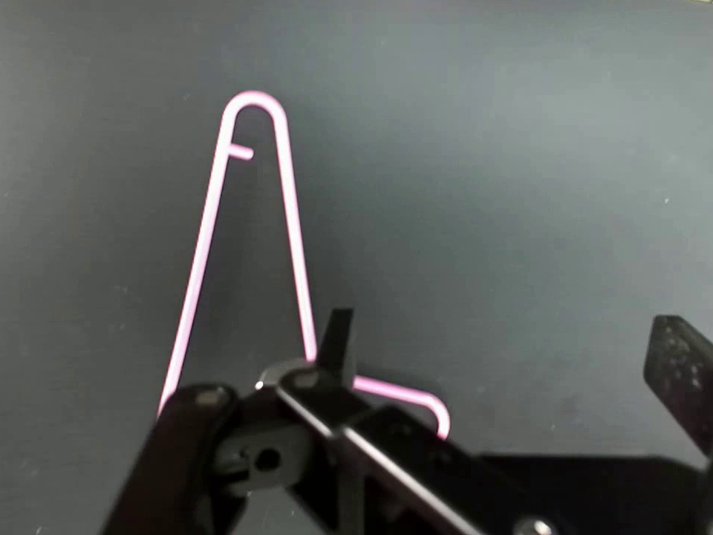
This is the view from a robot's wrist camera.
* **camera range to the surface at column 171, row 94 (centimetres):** 35.8
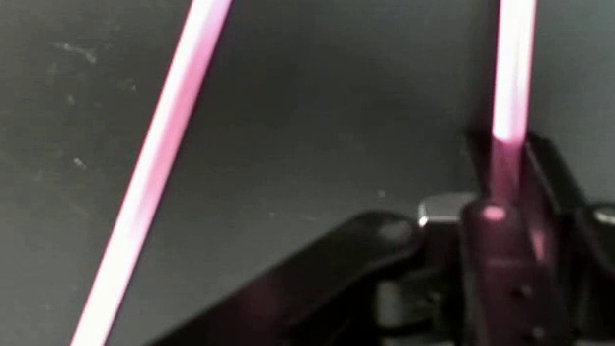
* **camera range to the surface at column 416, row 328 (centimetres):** 12.5
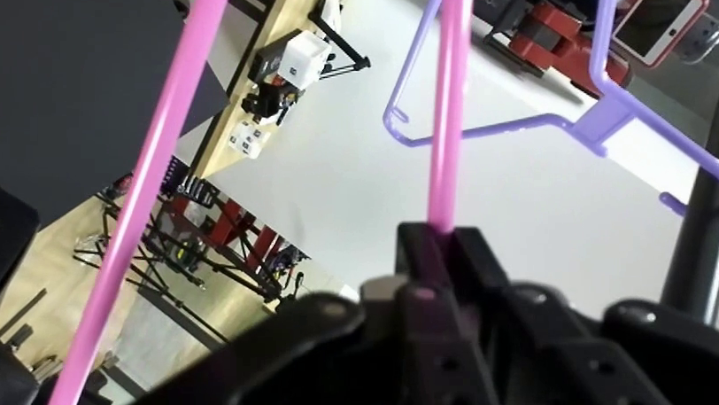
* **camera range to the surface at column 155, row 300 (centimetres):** 423.1
